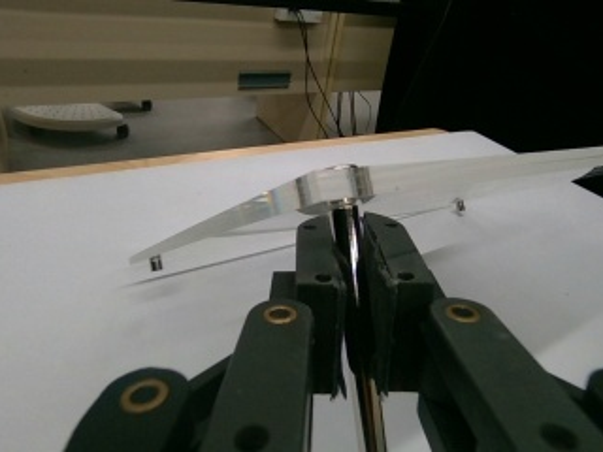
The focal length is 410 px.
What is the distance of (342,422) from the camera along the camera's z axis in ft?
0.719

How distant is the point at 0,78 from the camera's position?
1115 mm

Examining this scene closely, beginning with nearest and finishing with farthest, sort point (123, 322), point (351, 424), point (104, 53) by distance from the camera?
1. point (351, 424)
2. point (123, 322)
3. point (104, 53)

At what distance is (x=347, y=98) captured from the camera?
1.830 meters

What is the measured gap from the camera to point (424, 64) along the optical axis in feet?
4.152

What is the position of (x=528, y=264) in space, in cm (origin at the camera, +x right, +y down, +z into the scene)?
(20.4, 3.5, 36.3)

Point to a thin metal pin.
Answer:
(345, 221)

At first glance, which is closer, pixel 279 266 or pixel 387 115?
pixel 279 266

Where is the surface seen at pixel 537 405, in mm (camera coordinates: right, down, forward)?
(30, 23, 51)

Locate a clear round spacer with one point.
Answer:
(332, 185)

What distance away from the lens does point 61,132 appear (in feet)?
5.522

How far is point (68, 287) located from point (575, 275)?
1.339 feet

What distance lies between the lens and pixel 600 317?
315 millimetres

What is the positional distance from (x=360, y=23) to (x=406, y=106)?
1.342 ft

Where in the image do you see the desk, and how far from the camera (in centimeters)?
(48, 281), 27.5 centimeters

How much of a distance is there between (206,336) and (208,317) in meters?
0.015

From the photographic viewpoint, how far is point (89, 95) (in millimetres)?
1253

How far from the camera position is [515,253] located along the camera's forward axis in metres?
0.376

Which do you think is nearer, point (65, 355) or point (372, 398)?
point (372, 398)

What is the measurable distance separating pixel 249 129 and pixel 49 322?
1.821 meters
